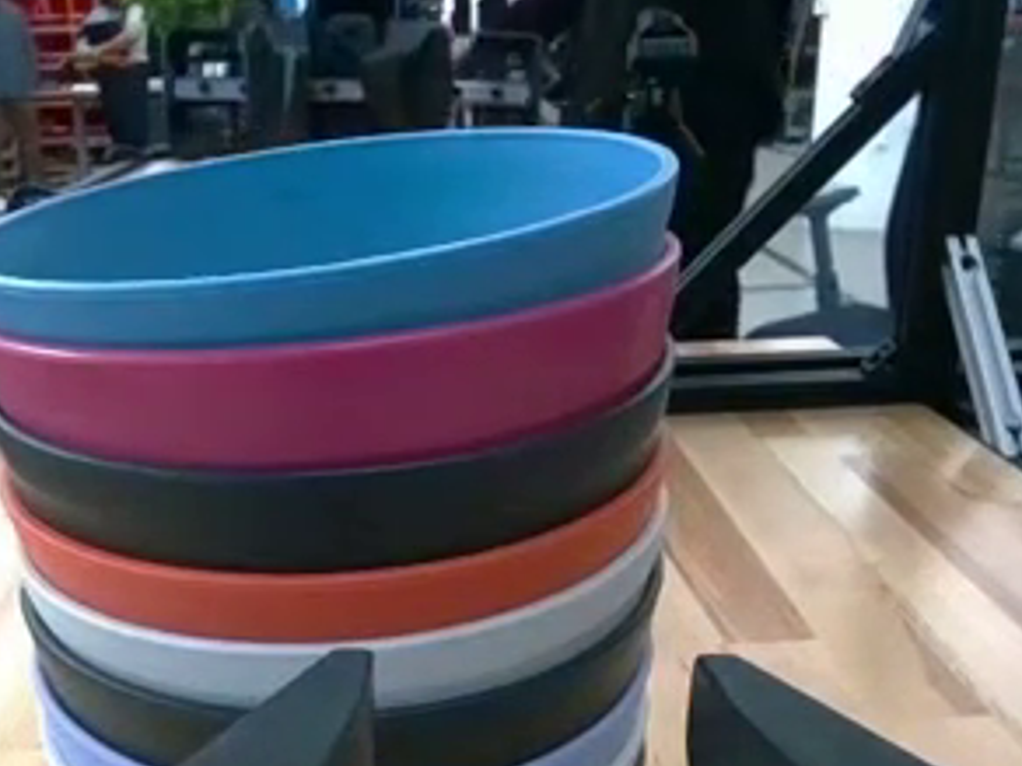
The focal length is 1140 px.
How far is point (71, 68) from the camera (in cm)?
513.5
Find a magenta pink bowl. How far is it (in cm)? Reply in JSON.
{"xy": [435, 393], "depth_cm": 18.4}
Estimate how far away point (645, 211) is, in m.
0.20
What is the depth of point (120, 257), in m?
0.28
